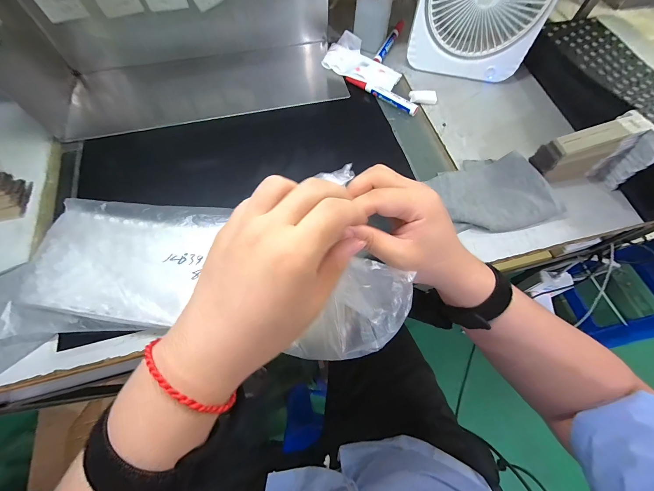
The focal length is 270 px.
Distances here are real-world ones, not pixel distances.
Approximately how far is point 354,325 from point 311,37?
0.596 m

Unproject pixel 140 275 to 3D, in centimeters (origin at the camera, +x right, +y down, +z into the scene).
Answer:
(-21.5, 3.5, 31.7)

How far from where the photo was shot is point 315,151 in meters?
0.431

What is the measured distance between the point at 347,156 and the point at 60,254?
0.394 m

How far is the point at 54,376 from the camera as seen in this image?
30.5 centimetres

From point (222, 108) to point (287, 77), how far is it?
16.3cm

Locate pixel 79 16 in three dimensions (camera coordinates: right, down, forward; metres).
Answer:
(-0.404, -0.375, 0.449)

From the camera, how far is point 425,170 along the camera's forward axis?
0.423 metres

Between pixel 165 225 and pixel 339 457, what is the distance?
15.85 inches

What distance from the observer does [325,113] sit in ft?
1.569

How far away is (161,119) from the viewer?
62.6 cm

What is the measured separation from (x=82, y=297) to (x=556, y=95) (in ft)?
2.527

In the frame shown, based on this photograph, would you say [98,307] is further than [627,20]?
No

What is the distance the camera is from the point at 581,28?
485 millimetres

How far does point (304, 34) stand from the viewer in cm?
55.2

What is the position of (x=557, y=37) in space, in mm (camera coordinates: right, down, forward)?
(398, -357, 473)

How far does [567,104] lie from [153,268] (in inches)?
26.74

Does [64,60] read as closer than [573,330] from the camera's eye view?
No

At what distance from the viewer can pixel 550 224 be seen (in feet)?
1.263

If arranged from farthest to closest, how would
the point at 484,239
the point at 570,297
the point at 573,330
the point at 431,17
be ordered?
the point at 570,297, the point at 431,17, the point at 484,239, the point at 573,330

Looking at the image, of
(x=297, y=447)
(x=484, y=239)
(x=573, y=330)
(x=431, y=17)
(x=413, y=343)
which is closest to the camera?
(x=573, y=330)

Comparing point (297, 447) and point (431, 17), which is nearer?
point (431, 17)

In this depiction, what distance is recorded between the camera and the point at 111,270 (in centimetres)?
31.8
